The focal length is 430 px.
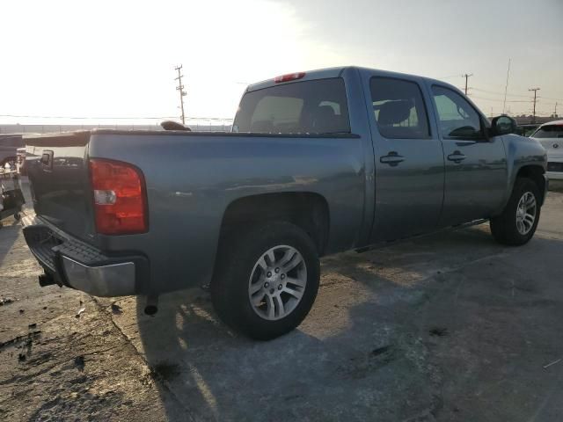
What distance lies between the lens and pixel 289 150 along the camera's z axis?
2.90 m

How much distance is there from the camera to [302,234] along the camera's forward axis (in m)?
3.01

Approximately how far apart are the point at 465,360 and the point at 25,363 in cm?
283

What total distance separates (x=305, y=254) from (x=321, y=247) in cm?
31

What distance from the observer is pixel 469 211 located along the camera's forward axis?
4562 mm

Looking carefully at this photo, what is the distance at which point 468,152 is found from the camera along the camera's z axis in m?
4.37

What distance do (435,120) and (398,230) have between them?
116cm

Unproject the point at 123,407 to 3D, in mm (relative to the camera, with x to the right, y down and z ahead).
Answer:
(-855, 1065, 2328)

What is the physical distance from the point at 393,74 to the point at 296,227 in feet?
6.09

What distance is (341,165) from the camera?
3.19m

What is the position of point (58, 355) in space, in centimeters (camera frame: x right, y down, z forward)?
(-149, 97, 288)

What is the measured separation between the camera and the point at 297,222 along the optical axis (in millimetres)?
3305

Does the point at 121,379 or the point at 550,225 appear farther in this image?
the point at 550,225

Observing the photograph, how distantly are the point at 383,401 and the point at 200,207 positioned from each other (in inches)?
58.2

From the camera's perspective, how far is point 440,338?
9.93ft

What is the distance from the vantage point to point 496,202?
487 centimetres

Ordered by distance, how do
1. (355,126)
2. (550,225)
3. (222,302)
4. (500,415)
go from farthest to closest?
1. (550,225)
2. (355,126)
3. (222,302)
4. (500,415)

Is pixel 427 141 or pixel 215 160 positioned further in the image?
pixel 427 141

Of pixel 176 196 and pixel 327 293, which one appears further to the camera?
pixel 327 293

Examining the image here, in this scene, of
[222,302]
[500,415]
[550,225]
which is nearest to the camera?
[500,415]

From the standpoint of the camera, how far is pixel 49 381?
101 inches

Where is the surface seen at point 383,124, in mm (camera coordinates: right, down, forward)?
(854, -728, 3611)

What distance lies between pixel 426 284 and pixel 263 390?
223 centimetres
